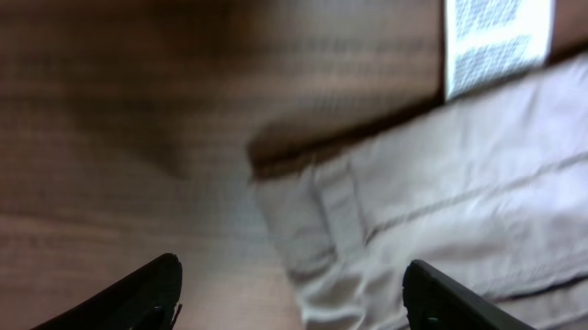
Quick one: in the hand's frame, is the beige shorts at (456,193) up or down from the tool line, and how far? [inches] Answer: up 0.1
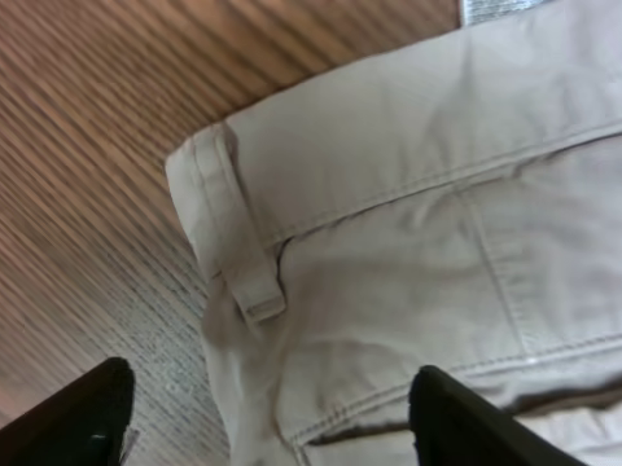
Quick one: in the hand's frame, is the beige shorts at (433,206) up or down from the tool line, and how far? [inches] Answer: up 0.9
